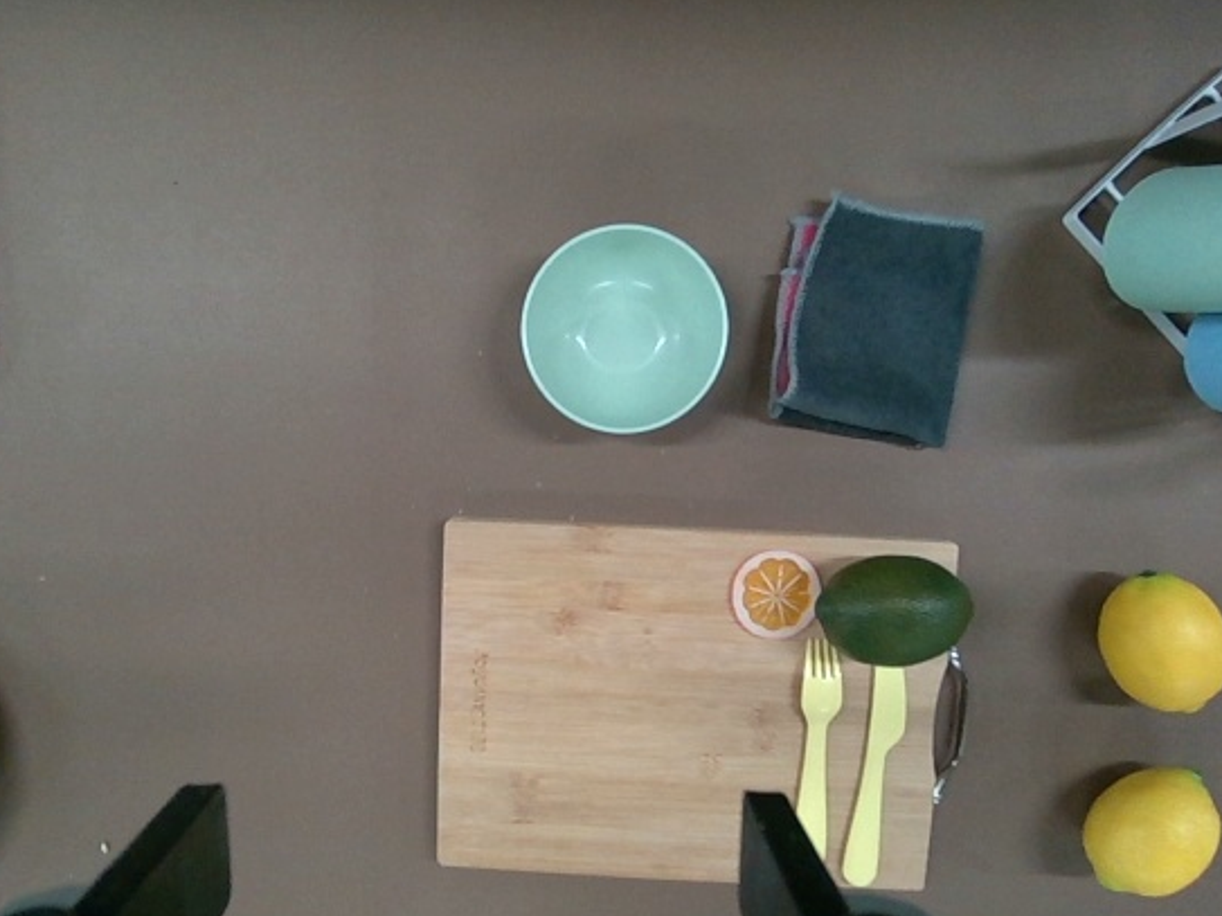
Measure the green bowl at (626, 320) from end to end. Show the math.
Real size ≈ 12.4 cm
Endpoints: (520, 329), (728, 329)
Apparent size = 728 − 520 = 208 px
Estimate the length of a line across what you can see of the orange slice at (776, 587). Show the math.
Real size ≈ 5.7 cm
Endpoints: (776, 550), (776, 638)
Apparent size = 638 − 550 = 88 px
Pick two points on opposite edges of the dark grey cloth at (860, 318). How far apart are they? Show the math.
Real size ≈ 11.3 cm
Endpoints: (782, 304), (962, 337)
Apparent size = √((962 − 782)² + (337 − 304)²) = 183 px
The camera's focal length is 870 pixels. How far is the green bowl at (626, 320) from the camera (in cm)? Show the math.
Distance = focal length × real size / apparent size = 870 × 12.4 / 208 = 51.9 cm
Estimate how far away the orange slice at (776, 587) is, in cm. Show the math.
Distance = focal length × real size / apparent size = 870 × 5.7 / 88 = 56.4 cm
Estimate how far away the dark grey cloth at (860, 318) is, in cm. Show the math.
Distance = focal length × real size / apparent size = 870 × 11.3 / 183 = 53.7 cm
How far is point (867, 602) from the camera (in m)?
0.505
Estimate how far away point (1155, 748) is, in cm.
57.7
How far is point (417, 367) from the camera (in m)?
0.569
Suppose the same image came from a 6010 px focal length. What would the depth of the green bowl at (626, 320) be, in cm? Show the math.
Distance = focal length × real size / apparent size = 6010 × 12.4 / 208 = 358.3 cm
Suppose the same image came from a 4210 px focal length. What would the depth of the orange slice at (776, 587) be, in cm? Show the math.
Distance = focal length × real size / apparent size = 4210 × 5.7 / 88 = 272.7 cm
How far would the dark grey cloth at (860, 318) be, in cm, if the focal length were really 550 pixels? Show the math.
Distance = focal length × real size / apparent size = 550 × 11.3 / 183 = 34.0 cm
